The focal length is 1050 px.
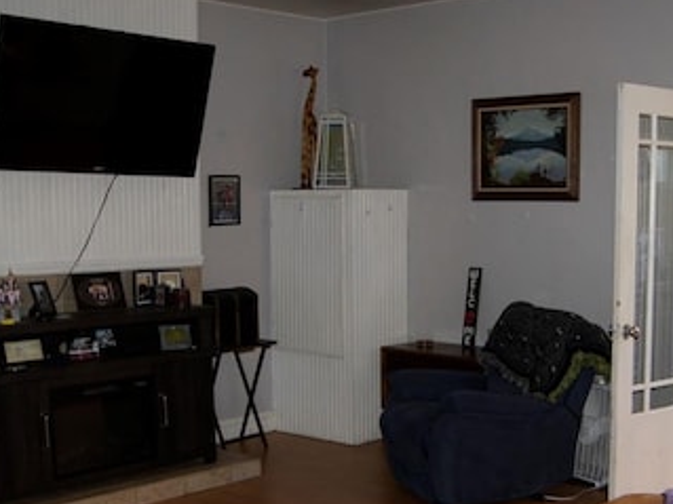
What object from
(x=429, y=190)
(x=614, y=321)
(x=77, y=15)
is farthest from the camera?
(x=429, y=190)

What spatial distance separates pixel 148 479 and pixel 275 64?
9.33 ft

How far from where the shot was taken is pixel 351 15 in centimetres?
702

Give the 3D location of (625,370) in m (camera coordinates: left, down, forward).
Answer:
(-1.35, 0.55, 4.83)

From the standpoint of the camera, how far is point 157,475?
550cm

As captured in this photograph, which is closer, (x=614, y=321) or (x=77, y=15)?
(x=614, y=321)

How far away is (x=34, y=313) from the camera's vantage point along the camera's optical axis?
5.31 m

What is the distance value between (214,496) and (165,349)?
2.65ft

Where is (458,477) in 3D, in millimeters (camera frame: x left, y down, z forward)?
(-586, 1084, 4981)

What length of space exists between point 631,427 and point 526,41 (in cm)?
241

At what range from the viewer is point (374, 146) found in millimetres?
6988

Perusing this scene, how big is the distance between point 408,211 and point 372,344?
2.95 feet

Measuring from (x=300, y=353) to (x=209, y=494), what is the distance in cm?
148

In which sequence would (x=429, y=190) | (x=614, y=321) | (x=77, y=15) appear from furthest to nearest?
(x=429, y=190), (x=77, y=15), (x=614, y=321)

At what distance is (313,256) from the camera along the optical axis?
6.62 m

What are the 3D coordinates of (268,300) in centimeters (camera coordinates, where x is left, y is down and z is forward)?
(43, 32, 691)

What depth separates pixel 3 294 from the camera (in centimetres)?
511

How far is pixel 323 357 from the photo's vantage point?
6.63 meters

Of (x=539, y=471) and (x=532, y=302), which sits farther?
(x=532, y=302)

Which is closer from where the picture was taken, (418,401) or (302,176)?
(418,401)

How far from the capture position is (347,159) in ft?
22.3

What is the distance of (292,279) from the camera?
22.1 ft

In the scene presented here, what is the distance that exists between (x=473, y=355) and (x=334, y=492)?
1210 millimetres
